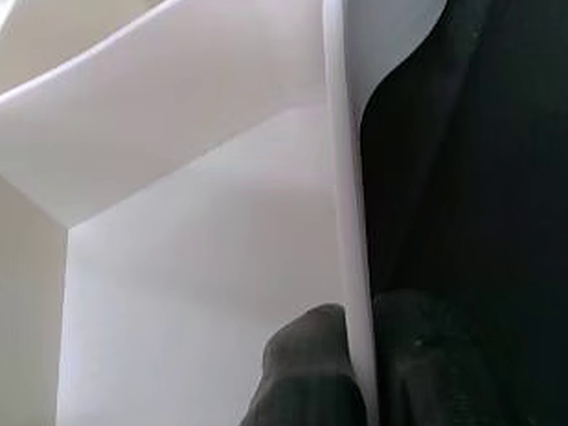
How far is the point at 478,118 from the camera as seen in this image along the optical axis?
12.0 centimetres

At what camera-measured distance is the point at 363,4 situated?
0.096m

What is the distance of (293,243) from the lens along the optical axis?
0.109 meters

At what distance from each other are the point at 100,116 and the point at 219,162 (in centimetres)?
2.1

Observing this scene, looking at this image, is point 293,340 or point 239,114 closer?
point 293,340

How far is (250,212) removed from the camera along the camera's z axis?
0.377 feet

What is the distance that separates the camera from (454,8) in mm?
130

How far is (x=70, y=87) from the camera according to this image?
10.2 cm

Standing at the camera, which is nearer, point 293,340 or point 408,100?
point 293,340

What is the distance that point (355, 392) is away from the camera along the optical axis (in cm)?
6.6

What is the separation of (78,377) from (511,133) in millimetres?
78

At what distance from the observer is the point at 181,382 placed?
0.110 meters

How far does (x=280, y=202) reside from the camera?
0.370ft

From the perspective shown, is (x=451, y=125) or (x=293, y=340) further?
(x=451, y=125)

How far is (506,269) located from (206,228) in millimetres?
46

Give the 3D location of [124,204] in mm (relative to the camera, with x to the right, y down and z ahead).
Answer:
(-26, -1, 121)

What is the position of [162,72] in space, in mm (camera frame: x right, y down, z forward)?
(-16, -19, 104)

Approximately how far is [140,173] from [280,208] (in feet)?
0.077

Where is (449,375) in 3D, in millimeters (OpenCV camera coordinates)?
(15, 15, 65)

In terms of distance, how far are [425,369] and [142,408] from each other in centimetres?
5.7

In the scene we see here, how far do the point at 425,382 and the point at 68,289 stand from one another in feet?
0.236
